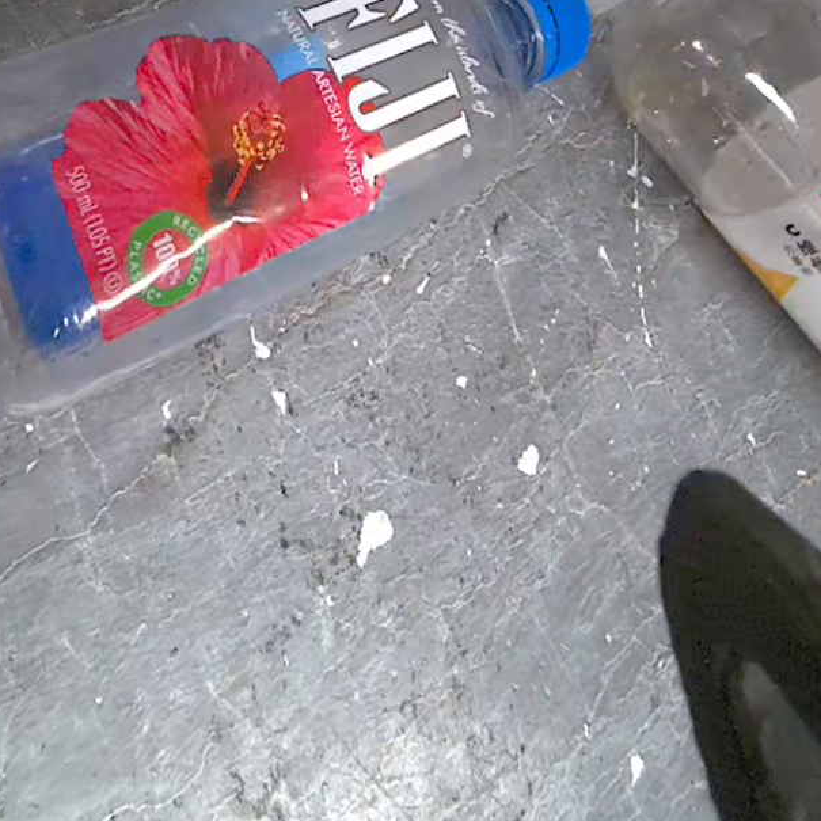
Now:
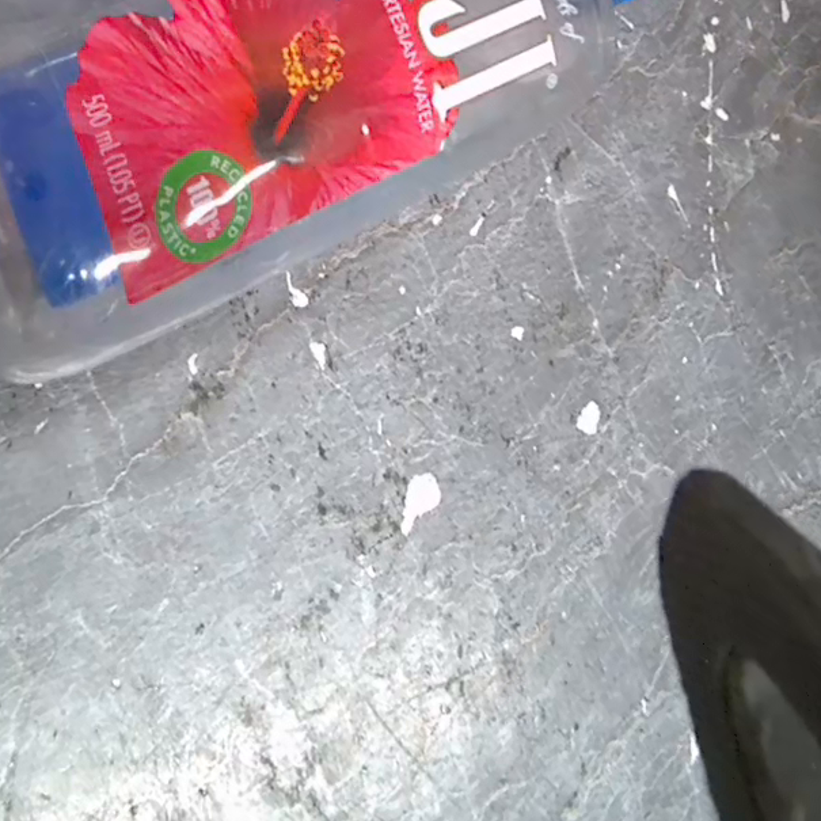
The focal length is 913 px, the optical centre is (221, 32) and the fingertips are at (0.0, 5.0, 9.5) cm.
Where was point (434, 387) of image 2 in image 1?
[385, 431]
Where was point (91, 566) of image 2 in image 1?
[75, 593]
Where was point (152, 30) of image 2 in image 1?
[124, 112]
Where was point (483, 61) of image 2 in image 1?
[405, 135]
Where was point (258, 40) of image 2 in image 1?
[213, 119]
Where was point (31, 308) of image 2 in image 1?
[23, 353]
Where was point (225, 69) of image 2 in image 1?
[186, 144]
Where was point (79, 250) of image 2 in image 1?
[63, 299]
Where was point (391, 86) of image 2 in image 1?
[325, 156]
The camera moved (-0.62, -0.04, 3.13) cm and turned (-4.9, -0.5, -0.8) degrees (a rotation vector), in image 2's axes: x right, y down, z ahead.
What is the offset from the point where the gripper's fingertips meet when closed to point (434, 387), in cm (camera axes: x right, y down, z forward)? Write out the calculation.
In image 1: (385, 431)
Lens distortion: small
Corrected for the turn = (385, 431) rotated by (4.9, 0.5, 0.8) degrees = (383, 344)
Disparity in x = 383 - 434 = -51 px
Pixels from centre = 383 - 221 = 162 px
Depth = (focal length × move right - pixels from centre × move ahead) / disparity = (913 × (-0.62) - 162 × 3.13) / (-51) = (-566.06 - 507.06) / (-51) = -1073.12 / (-51) = 21.0 cm
Right of the camera ≈ 4.9 cm
Down from the camera ≈ 7.7 cm
From the fingertips = (right, down, depth) - fingertips = (4.9, 7.7, 21.0) - (0.0, 5.0, 9.5) = (4.9, 2.7, 11.5) cm
Between the fingers? no
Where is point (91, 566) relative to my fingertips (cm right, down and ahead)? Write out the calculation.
In image 1: (75, 593)
Lens distortion: small
Corrected for the turn = (75, 593) rotated by (4.9, 0.5, 0.8) degrees = (83, 488)
Disparity in y = 488 - 566 = -78 px
Pixels from centre = 488 - 32 = 456 px
Depth = (focal length × move down - pixels from centre × move ahead) / disparity = (913 × (-0.04) - 456 × 3.13) / (-78) = (-36.52 - 1427.28) / (-78) = -1463.8 / (-78) = 18.8 cm
Right of the camera ≈ -2.7 cm
Down from the camera ≈ 10.3 cm
From the fingertips = (right, down, depth) - fingertips = (-2.7, 10.3, 18.8) - (0.0, 5.0, 9.5) = (-2.7, 5.3, 9.3) cm
Between the fingers? no
